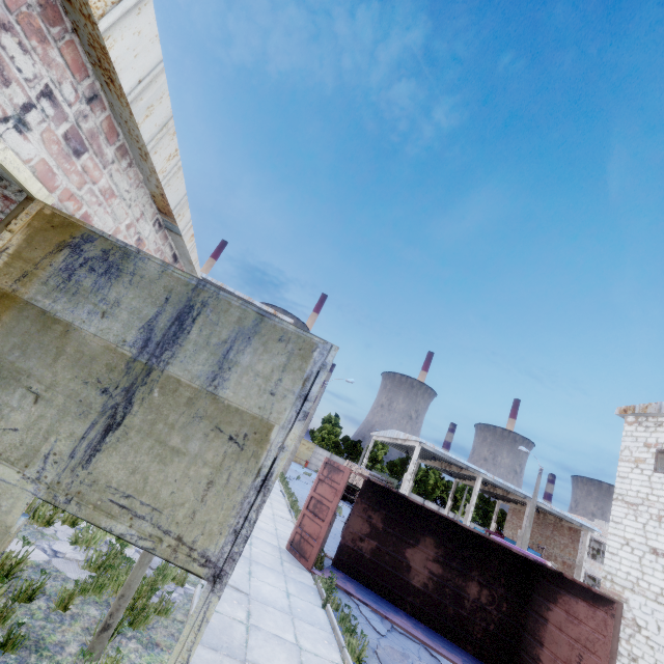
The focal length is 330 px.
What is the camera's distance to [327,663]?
5984 mm

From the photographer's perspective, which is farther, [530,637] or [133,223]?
[530,637]

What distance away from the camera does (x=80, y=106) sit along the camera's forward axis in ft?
8.79

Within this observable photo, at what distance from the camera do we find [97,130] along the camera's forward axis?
2928 millimetres

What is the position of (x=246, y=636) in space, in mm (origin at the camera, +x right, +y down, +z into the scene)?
(-1453, 5170, 5637)

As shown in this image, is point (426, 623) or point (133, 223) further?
point (426, 623)

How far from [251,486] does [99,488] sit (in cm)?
97

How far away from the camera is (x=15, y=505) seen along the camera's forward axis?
208 centimetres

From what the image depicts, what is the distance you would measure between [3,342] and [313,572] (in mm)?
10090

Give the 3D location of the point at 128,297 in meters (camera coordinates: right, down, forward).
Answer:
(-1.57, -0.27, 2.55)

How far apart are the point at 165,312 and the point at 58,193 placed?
155 cm

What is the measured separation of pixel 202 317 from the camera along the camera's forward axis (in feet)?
8.49

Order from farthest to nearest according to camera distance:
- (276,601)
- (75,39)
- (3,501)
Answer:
(276,601), (75,39), (3,501)

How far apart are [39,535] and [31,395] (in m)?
5.35

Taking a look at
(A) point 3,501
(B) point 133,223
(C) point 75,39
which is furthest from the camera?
(B) point 133,223

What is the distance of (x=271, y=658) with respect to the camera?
17.6ft

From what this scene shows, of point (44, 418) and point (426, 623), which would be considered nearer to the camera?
point (44, 418)

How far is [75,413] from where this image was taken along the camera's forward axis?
7.46 feet

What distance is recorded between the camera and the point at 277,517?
14.4 meters

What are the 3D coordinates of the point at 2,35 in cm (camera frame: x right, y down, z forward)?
(-199, -179, 200)

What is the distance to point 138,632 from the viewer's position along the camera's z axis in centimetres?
461

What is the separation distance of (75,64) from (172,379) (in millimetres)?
2460

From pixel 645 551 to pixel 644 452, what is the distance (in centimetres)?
403
